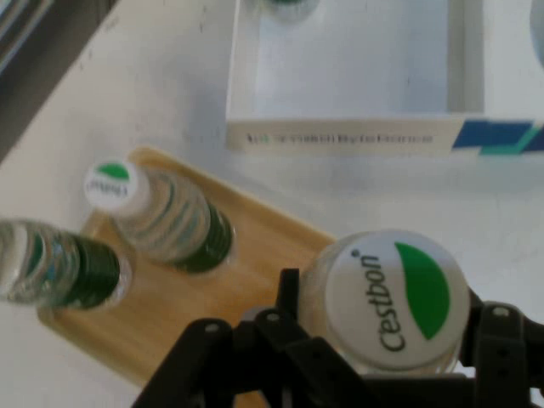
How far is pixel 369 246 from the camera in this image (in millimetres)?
159

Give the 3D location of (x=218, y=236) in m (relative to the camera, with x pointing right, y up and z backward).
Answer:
(-0.041, -0.026, -0.395)

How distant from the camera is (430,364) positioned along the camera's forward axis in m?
0.137

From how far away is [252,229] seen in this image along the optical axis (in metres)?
0.450

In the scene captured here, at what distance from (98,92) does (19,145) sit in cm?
9.5

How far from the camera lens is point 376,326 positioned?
142mm

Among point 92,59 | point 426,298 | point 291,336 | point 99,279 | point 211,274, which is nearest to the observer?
point 291,336

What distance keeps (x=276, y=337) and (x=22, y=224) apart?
0.265m

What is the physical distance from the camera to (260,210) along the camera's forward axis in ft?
1.486

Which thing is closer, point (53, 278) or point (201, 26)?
point (53, 278)

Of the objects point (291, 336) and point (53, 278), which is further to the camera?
point (53, 278)

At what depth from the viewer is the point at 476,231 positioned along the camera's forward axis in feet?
1.388

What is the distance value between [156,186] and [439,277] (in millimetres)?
194

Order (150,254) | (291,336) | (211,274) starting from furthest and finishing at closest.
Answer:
1. (211,274)
2. (150,254)
3. (291,336)

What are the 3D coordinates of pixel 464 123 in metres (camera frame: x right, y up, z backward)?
(0.140, 0.058, -0.377)

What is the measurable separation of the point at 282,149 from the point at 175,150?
0.107m

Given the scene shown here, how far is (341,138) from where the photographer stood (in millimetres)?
422

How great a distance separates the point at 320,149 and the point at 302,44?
0.113m

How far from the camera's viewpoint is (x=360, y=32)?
0.482 m

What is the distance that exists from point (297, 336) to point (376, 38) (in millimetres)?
408

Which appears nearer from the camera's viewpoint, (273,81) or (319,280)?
(319,280)

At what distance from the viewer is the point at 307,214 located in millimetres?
451

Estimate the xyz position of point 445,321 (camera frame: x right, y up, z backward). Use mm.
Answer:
(47, -33, -142)
